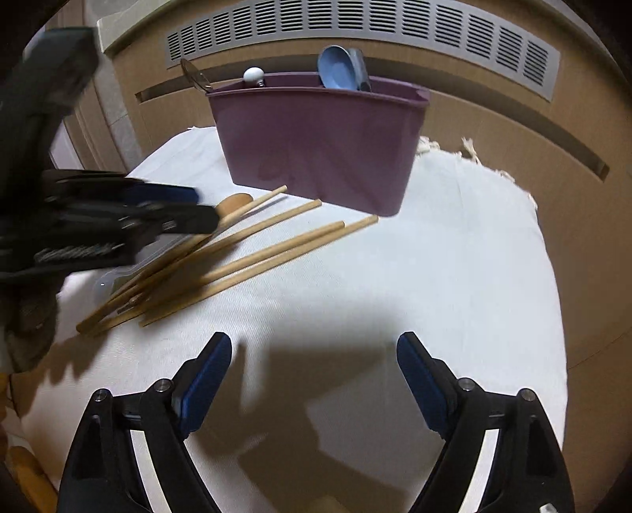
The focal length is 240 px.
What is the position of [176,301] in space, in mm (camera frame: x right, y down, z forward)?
(-101, 24, 157)

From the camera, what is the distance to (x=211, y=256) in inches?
7.11

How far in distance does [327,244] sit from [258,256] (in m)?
0.053

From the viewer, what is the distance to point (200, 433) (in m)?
0.105

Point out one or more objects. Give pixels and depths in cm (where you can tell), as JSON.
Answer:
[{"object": "grey vent grille", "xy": [355, 35]}, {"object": "blue spoon", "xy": [336, 73], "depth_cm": 17.0}, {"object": "white cloth", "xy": [434, 257], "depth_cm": 17.5}, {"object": "white-knobbed utensil", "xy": [253, 75], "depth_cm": 18.3}, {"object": "metal spoon", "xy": [194, 75]}, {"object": "purple utensil holder", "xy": [320, 145], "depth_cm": 17.1}]

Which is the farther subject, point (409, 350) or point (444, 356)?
point (444, 356)

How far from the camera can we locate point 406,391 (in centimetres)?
11.9

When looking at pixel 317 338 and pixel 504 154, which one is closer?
pixel 317 338

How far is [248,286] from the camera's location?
164mm

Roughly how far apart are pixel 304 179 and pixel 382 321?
134 mm

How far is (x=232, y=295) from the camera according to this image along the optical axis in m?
0.160

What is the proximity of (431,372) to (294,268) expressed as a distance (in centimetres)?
11.8

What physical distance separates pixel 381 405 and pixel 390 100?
18.2 centimetres

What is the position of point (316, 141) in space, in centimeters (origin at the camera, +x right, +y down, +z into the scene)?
(0.1, -9.7, 16.9)

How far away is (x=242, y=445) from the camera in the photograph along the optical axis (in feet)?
0.337

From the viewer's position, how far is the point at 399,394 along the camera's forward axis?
0.388 ft

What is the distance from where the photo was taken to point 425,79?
205 mm

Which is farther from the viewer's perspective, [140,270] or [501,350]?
[140,270]
